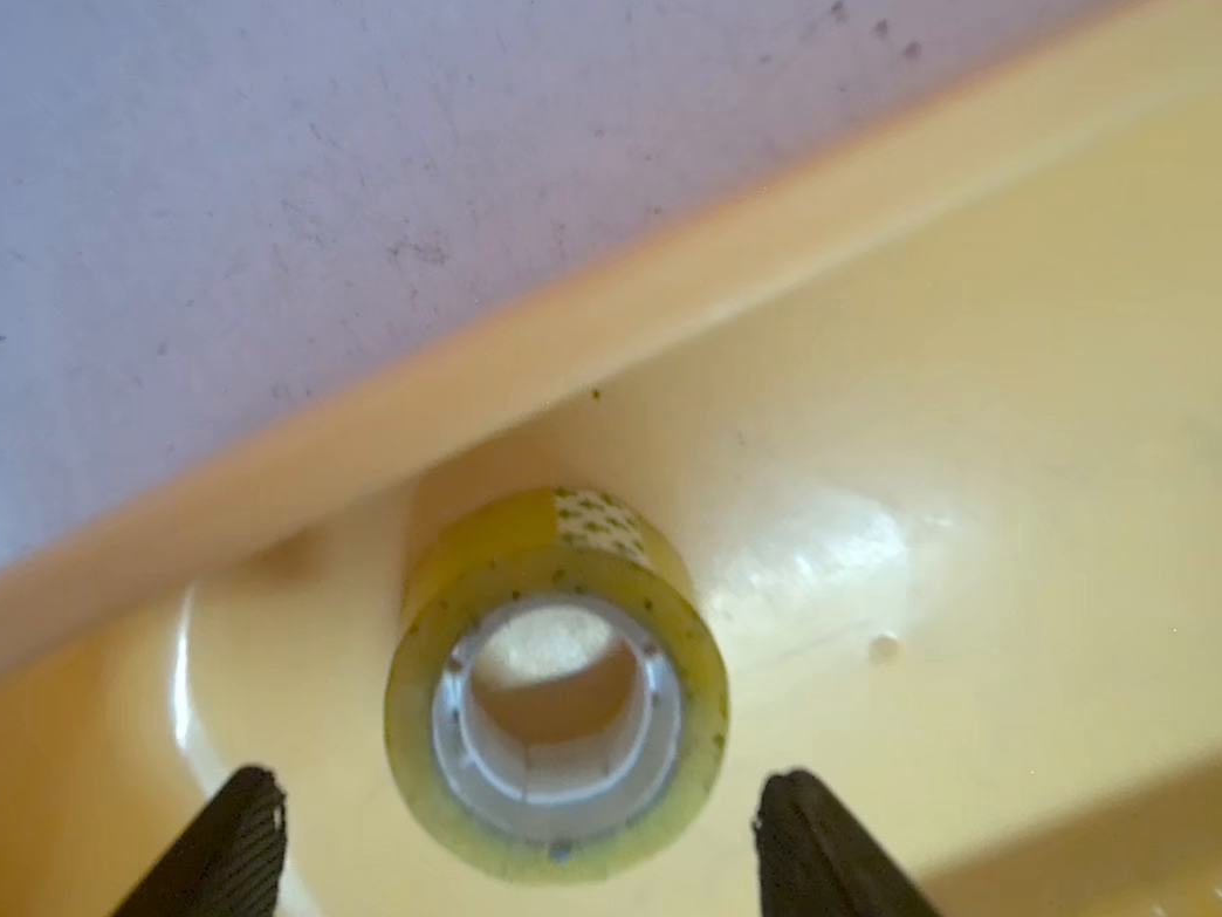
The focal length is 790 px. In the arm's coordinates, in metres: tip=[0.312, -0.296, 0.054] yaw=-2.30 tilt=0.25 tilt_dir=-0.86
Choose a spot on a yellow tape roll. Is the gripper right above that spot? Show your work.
Yellow tape roll: at (563, 809)
Going straight down, the gripper lands at: (507, 673)
Offset right in the picture ≈ 0.008 m
Offset up in the picture ≈ -0.013 m
Picture right, in the arm's axes = (cos(yaw), sin(yaw)) = (cos(-2.30), sin(-2.30)) = (-0.666, -0.746)
Picture up, in the arm's axes = (-sin(yaw), cos(yaw)) = (0.746, -0.666)
Move = offset right · picture right + offset up · picture up = 0.008 · (-0.666, -0.746) + (-0.013) · (0.746, -0.666) = (-0.015, 0.003) m
Target = tip + move = (0.312, -0.296) + (-0.015, 0.003) = (0.297, -0.293) m
Distance to move = √((-0.015)² + 0.003²) = 0.015 m
Lined up (within 0.02 m)? 0.015 < 0.02, so yes
